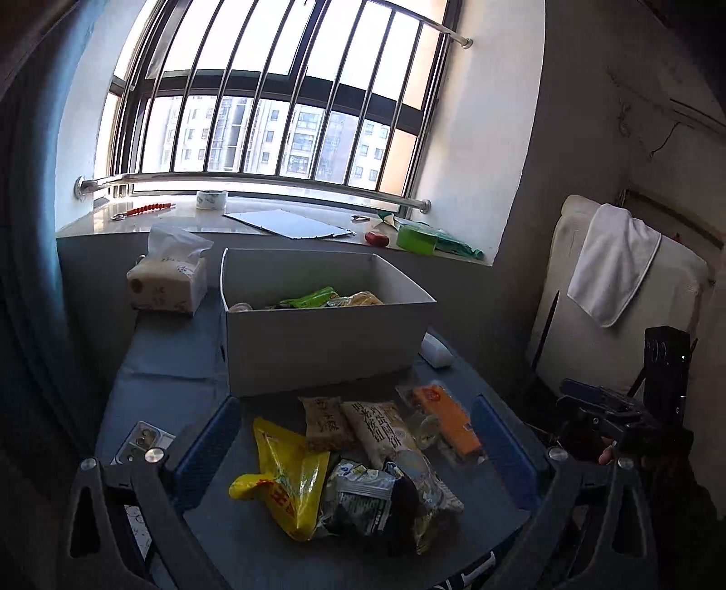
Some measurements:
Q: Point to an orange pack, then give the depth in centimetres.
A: (447, 425), 32 centimeters
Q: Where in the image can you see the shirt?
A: I can't tell, because I don't see any shirt.
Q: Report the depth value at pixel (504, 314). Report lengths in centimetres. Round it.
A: 92 centimeters
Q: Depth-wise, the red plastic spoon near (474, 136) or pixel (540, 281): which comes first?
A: I don't see the red plastic spoon anywhere in the frame.
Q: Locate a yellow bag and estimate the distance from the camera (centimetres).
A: (283, 477), 20 centimeters
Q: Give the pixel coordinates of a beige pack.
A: (383, 431)
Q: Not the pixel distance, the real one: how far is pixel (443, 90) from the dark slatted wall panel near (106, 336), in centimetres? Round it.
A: I don't see the dark slatted wall panel anywhere in the frame.
